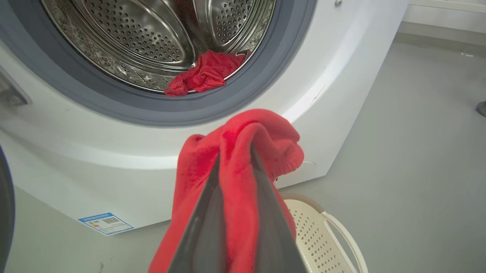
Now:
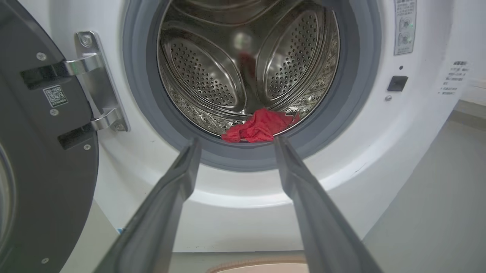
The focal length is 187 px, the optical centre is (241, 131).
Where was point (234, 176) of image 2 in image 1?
[186, 131]
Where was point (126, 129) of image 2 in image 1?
[25, 102]
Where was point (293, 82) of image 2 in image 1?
[242, 20]
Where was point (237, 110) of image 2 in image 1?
[187, 64]
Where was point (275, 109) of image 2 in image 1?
[228, 55]
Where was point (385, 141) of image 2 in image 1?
[340, 58]
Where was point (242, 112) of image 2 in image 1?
[193, 65]
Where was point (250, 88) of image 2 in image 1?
[196, 36]
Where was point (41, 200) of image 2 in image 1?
out of view
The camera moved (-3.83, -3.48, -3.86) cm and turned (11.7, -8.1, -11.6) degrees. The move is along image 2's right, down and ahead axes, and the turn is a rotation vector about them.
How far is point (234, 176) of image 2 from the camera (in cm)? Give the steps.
Same point in image 1: (186, 131)
Lens distortion: small
With the camera's turn undone = (186, 131) rotated by (-11.7, 8.1, 11.6) degrees = (210, 161)
Parallax in x = 210 - 234 = -24 px
Pixels from centre = 210 - 241 = -31 px
Depth = (focal length · move right - pixels from centre · move ahead) / parallax = (187 · (-3.83) - (-31) · (-3.86)) / (-24) = (-716.21 - 119.66) / (-24) = -835.87 / (-24) = 34.8 cm
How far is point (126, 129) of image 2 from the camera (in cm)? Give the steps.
Same point in image 1: (25, 102)
Lens distortion: too large to triangulate
Depth by eye ≈ 29.2 cm
